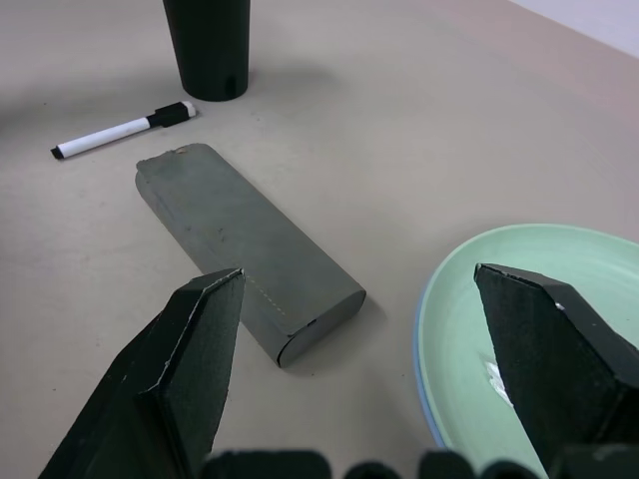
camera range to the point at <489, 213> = 284 mm
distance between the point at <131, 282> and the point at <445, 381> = 173 mm
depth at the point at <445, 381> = 185 mm
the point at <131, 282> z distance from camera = 219 mm
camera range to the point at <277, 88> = 377 mm
